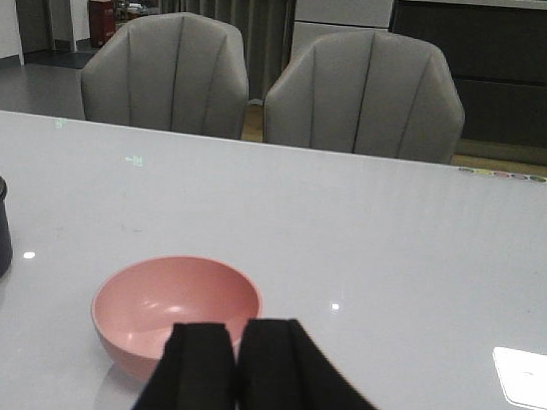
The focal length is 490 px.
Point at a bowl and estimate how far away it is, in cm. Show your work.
Pixel: (155, 294)
Edges: (99, 336), (250, 282)
Size in pixels = sqrt((250 - 99)**2 + (336 - 282)**2) = 160 px
True size ~ 13.2 cm
Distance = focal length * true size / size in pixels = 490 * 13.2 / 160 = 40.4 cm
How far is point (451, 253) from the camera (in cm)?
59.4
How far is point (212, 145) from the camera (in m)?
0.903
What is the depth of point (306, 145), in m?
1.307
